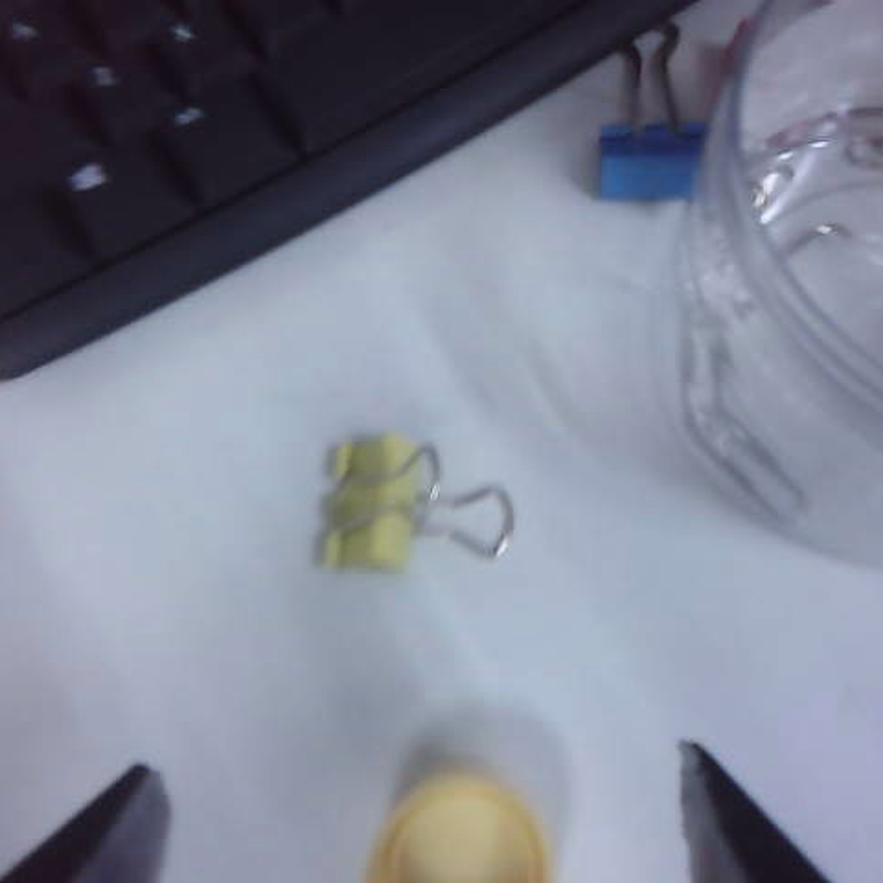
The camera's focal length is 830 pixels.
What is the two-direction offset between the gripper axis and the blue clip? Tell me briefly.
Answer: Approximately 2 inches to the right and 2 inches up.
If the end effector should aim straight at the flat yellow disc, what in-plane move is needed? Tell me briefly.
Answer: Approximately 0 inches to the right and 2 inches down.
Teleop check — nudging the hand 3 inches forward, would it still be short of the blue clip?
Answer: Yes
